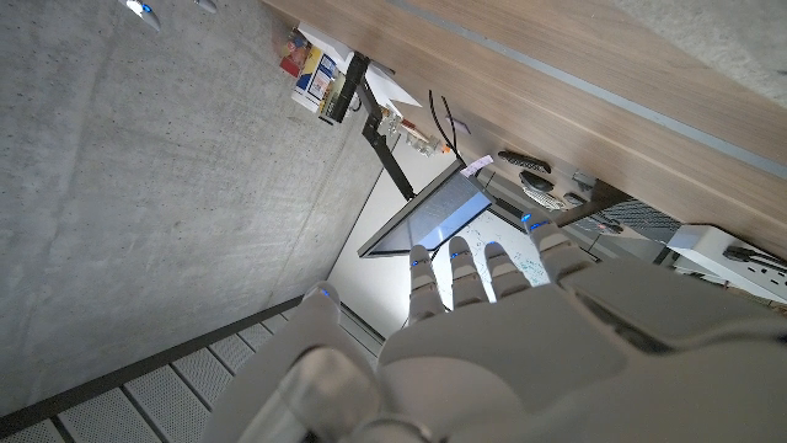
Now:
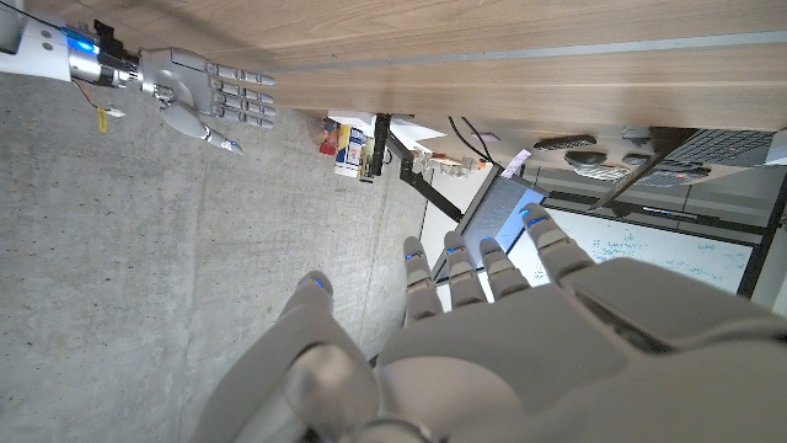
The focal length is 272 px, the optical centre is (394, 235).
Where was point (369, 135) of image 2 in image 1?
[342, 72]
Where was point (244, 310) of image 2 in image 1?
[143, 217]
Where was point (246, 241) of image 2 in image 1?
[161, 138]
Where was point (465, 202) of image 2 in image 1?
[420, 183]
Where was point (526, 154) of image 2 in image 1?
[489, 160]
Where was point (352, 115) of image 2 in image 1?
[327, 40]
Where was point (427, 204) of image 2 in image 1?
[382, 169]
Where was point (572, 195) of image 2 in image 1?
[514, 208]
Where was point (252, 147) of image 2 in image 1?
[193, 24]
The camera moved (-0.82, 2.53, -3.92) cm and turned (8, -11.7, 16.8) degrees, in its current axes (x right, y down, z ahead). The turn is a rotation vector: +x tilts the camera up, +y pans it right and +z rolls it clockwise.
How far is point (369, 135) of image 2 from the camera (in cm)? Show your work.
In image 1: (342, 72)
Lens distortion: small, but non-square pixels can throw off triangulation
Depth by eye: about 130.8 cm
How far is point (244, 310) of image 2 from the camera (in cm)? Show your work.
In image 1: (143, 217)
Lens distortion: small
Corrected for the turn = (143, 217) rotated by (-8, 11.7, -16.8) degrees = (237, 311)
Disparity in x = 237 - 244 = -7 px, too small to triangulate
Depth by eye: about 119.4 cm
